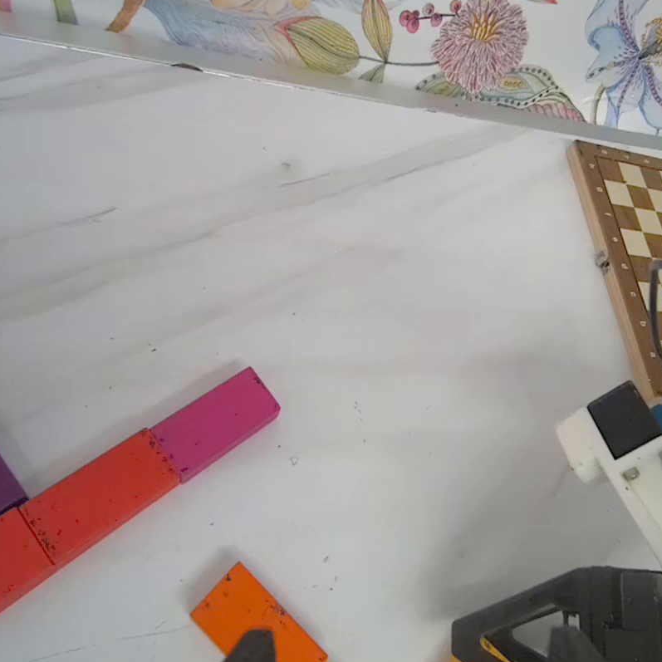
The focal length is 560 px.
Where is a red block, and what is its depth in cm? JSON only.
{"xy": [119, 485], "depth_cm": 26.0}
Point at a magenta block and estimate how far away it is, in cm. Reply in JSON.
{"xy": [197, 436], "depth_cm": 28.2}
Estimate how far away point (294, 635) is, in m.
0.259
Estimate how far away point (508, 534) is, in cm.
33.6
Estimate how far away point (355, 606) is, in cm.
28.8
